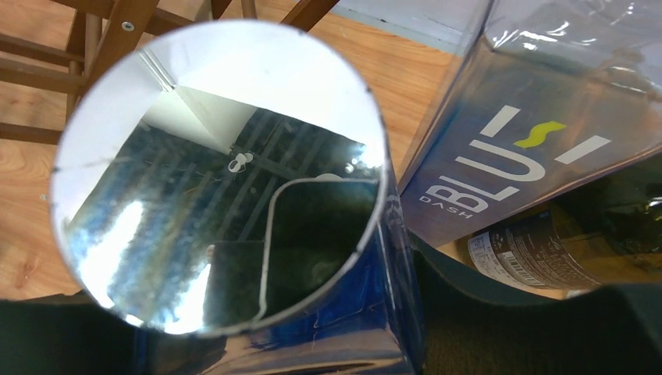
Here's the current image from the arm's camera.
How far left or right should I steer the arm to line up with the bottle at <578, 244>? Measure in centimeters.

right: 13.4

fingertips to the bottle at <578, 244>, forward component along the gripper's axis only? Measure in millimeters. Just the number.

6

